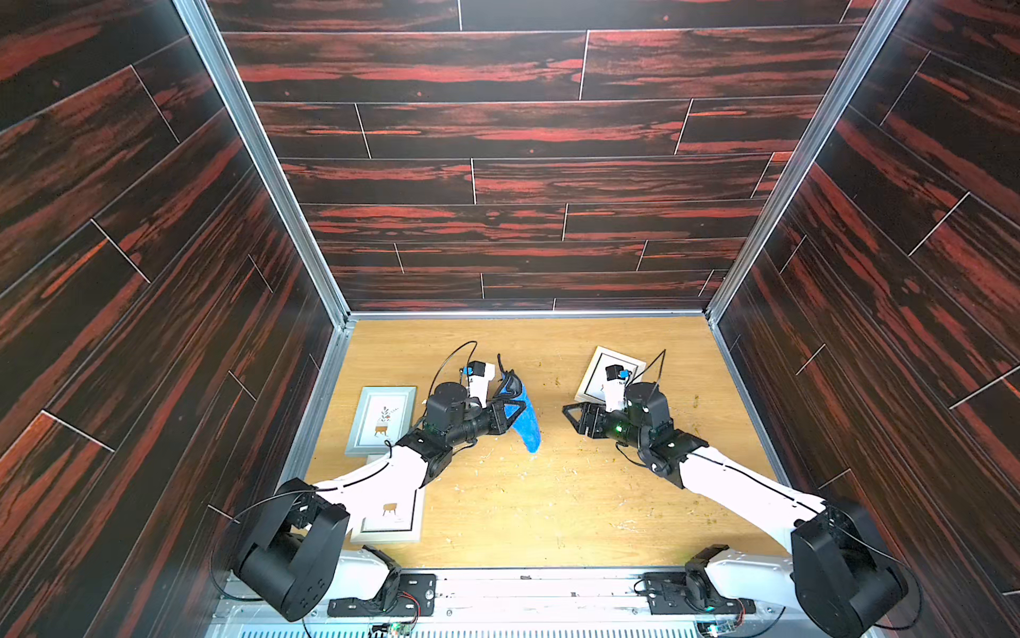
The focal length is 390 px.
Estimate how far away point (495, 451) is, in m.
0.950
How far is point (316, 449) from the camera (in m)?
0.955
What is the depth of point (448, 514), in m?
0.852
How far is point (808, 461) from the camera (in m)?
0.875
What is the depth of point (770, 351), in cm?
98.8
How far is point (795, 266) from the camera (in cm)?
90.9
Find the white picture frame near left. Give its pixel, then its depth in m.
(400, 517), 0.839 m
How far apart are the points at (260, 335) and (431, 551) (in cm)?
60.2
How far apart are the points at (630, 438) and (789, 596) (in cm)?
29.4
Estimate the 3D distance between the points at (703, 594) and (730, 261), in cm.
86.3
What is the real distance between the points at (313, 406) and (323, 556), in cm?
73.6
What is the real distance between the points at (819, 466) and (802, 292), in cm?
38.5
